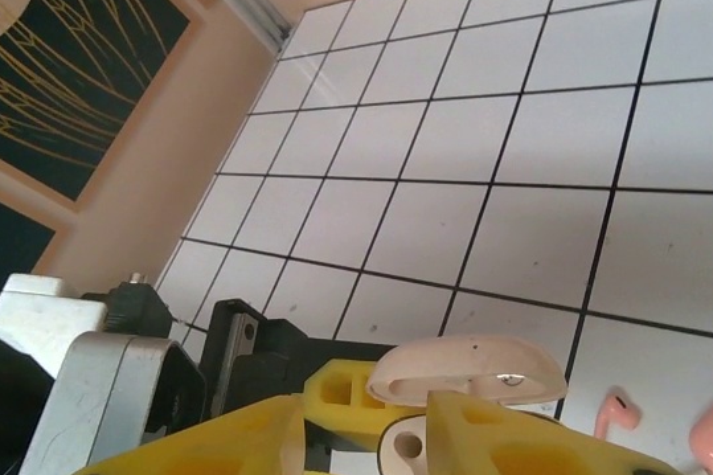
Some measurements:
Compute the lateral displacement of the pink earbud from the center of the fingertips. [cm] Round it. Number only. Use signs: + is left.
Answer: -16
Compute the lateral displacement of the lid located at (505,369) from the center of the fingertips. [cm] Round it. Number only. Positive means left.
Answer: -4
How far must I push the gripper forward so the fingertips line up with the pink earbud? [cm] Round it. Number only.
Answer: 16
